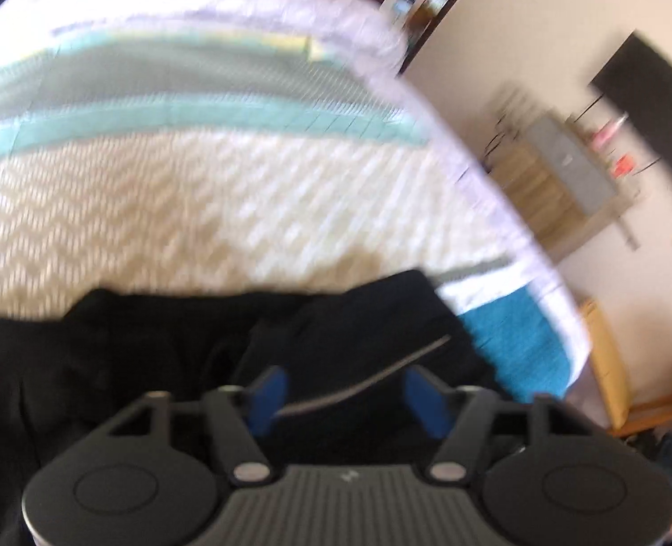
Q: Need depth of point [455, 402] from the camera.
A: 0.094 m
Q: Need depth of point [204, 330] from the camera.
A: 0.236 m
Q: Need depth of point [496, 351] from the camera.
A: 0.360 m
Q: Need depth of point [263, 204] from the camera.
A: 0.343 m
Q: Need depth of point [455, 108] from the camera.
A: 1.566 m
